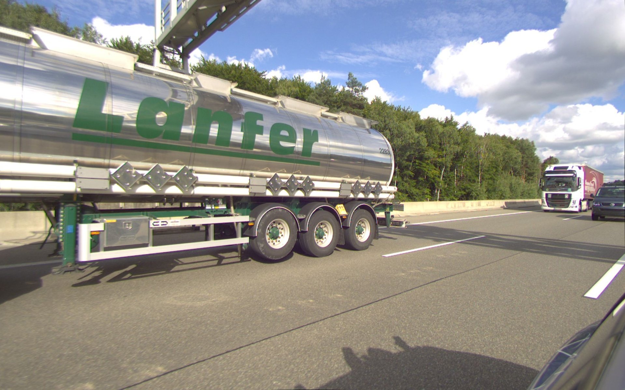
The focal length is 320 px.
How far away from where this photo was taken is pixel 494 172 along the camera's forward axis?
79.7 m

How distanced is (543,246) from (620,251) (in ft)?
5.37

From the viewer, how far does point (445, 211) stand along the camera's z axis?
23559 mm

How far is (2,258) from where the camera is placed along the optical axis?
12.9 ft

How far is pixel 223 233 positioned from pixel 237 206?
0.75 metres

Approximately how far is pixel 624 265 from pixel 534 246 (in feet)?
7.15

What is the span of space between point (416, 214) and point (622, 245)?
1231 cm

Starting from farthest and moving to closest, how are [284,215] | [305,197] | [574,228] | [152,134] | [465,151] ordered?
[465,151] > [574,228] > [305,197] > [284,215] > [152,134]

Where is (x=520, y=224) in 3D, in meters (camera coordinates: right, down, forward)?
(10.22, 1.52, 15.58)

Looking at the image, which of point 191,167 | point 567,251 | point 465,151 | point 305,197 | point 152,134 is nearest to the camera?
point 152,134

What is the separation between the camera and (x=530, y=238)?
10.5 meters

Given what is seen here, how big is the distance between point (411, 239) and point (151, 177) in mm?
7838

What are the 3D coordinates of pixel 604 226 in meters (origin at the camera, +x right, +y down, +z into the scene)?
(13.48, 1.54, 14.72)

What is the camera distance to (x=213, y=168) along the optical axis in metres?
5.93

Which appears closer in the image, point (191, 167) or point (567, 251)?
point (191, 167)

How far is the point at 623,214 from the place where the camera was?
58.2 feet

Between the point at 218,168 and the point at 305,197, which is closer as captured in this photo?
the point at 218,168

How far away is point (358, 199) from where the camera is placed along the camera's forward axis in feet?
30.9

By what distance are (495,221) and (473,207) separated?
12.4 metres

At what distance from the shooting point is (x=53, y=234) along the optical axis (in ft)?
15.3

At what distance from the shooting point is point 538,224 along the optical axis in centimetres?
1545

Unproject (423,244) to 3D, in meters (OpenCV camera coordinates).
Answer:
(3.28, 1.45, 9.19)
